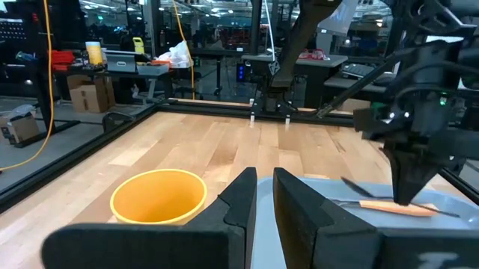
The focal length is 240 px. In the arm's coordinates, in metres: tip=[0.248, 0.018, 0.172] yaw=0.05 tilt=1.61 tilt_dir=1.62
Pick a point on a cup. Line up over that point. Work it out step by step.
Cup: pixel (159, 196)
Going straight down, the gripper lands: below the image
Error right in the image ≈ -0.087 m
Error up in the image ≈ 0.119 m
Image right, in the arm's axes = (cos(yaw), sin(yaw)) = (cos(0.05), sin(0.05)) = (0.999, 0.050)
Image up, in the arm's axes = (-sin(yaw), cos(yaw)) = (-0.050, 0.999)
Move = error right × image right + error up × image up = -0.087 × (0.999, 0.050) + 0.119 × (-0.050, 0.999) = (-0.093, 0.115) m
New position = tip + move = (0.248, 0.018) + (-0.093, 0.115) = (0.155, 0.133) m
Length of the move = √((-0.093)² + 0.115²) = 0.148 m
Lined up before moving (within 0.02 m)? 0.148 ≥ 0.02, so no
